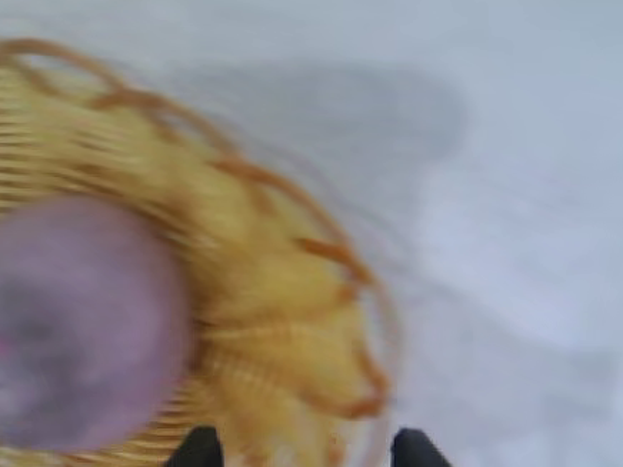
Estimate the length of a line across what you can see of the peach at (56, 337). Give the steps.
True span ≈ 5.8 cm
Edge pixels: (30, 206), (79, 450)
Apparent span = √((79 − 30)² + (450 − 206)²) = 249 px
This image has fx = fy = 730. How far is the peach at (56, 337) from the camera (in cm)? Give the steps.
Distance = focal length × true span / apparent span = 730 × 5.8 / 249 = 17.0 cm
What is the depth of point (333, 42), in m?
0.207
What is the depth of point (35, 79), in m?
0.175
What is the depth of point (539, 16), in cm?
20.5
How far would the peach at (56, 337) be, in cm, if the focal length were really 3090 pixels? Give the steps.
Distance = focal length × true span / apparent span = 3090 × 5.8 / 249 = 72.0 cm
